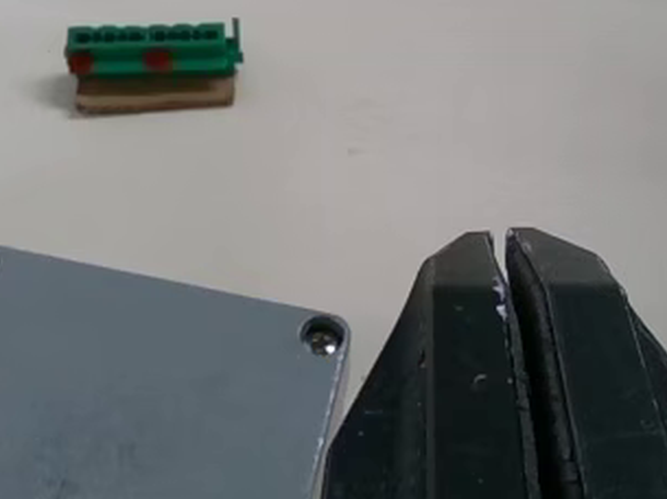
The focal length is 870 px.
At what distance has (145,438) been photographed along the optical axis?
136 mm

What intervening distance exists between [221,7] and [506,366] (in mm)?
220

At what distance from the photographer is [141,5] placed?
26.5 centimetres

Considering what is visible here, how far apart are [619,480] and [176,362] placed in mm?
96

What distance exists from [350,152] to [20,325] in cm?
11.2

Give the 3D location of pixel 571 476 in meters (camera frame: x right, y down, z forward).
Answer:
(0.017, 0.016, 0.059)

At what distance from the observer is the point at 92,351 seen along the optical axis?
0.472 ft

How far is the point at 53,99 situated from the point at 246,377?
0.135 meters

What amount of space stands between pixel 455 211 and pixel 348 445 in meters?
0.163

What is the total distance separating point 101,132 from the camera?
9.37 inches

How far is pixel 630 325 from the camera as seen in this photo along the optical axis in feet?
0.232

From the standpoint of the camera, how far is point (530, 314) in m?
0.073

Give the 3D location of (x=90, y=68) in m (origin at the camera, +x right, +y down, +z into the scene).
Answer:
(-0.064, -0.048, 0.235)

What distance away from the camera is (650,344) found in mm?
71

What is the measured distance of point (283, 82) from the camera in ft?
0.816

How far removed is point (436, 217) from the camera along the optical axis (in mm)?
223

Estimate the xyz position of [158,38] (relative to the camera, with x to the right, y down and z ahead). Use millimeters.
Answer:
(-47, -58, 237)
